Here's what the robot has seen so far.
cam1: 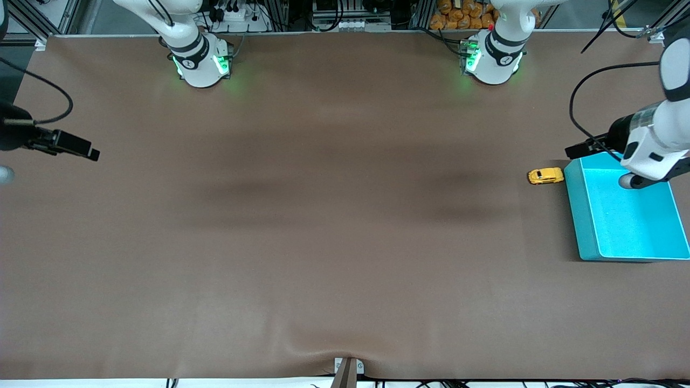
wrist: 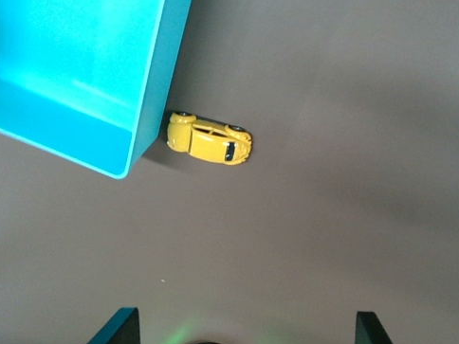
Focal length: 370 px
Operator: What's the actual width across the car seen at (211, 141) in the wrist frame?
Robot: Around 5.1 cm, I'd say.
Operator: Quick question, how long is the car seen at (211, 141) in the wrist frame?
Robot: 10.7 cm end to end.
